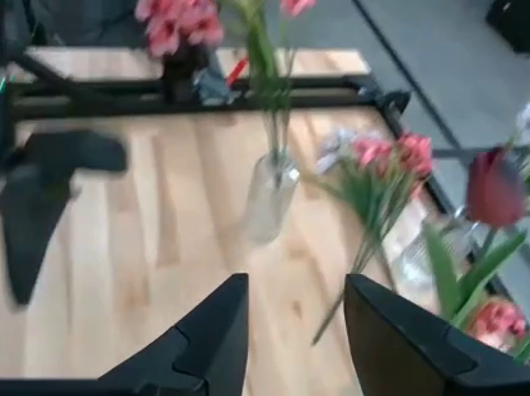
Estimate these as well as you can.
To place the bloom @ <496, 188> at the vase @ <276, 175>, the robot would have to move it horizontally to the left in the image.
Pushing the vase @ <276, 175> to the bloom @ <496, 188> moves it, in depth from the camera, closer
